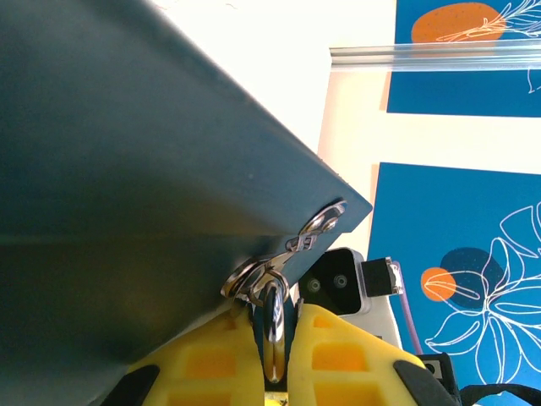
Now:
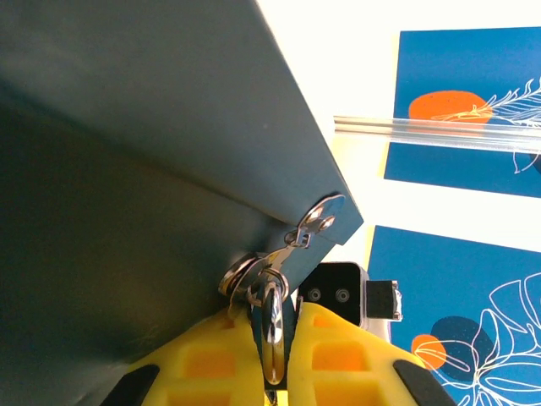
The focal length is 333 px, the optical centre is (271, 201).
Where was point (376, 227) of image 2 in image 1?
[381, 164]
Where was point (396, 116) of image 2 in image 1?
[397, 41]
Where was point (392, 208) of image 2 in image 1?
[397, 143]
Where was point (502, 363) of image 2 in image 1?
[512, 288]
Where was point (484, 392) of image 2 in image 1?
[494, 317]
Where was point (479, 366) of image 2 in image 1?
[489, 293]
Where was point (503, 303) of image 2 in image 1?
[514, 230]
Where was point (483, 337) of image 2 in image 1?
[493, 265]
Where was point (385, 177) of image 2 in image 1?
[388, 110]
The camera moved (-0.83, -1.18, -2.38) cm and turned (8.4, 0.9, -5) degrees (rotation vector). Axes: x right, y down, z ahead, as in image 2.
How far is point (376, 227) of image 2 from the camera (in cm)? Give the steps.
Same point in image 1: (381, 164)
Lens distortion: small
Corrected for the turn = (381, 164) rotated by (-8.4, -0.9, 5) degrees = (376, 222)
Shift in y = 222 − 227 = -5 px, too small to triangulate
Estimated depth ≈ 72.7 cm
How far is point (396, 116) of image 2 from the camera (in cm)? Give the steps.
Same point in image 1: (397, 41)
Lens distortion: small
Corrected for the turn = (397, 41) rotated by (-8.4, -0.9, 5) degrees = (395, 109)
Shift in y = 109 − 116 = -7 px, too small to triangulate
Estimated depth ≈ 75.3 cm
